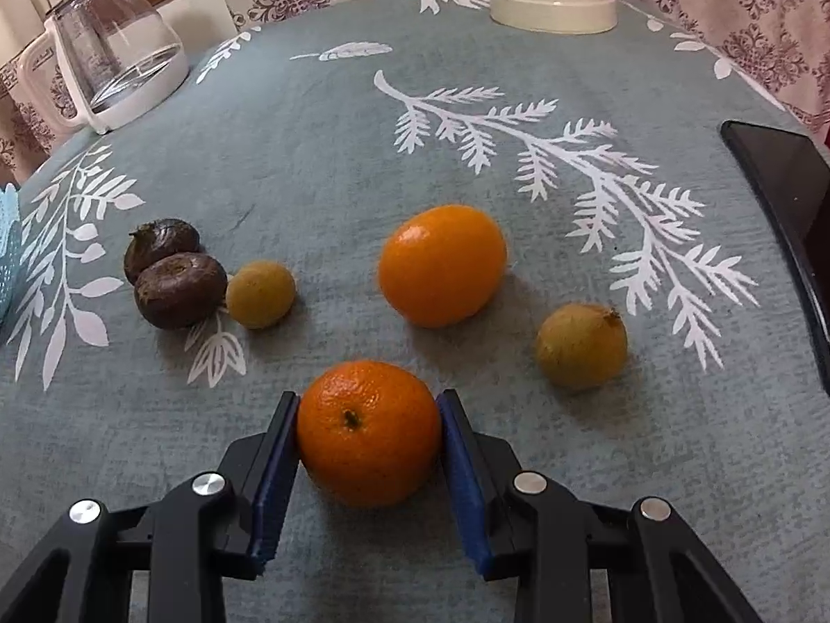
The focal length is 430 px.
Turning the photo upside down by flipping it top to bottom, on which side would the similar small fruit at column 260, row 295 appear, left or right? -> left
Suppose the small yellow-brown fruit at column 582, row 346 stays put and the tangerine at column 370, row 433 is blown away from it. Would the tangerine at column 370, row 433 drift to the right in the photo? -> no
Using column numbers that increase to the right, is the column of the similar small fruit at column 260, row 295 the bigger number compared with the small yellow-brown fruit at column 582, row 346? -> no
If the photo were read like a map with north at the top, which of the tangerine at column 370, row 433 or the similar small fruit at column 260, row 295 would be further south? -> the tangerine
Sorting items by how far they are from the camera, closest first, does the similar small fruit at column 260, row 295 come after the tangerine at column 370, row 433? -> yes
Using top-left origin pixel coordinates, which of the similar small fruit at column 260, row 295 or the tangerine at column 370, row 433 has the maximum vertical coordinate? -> the tangerine
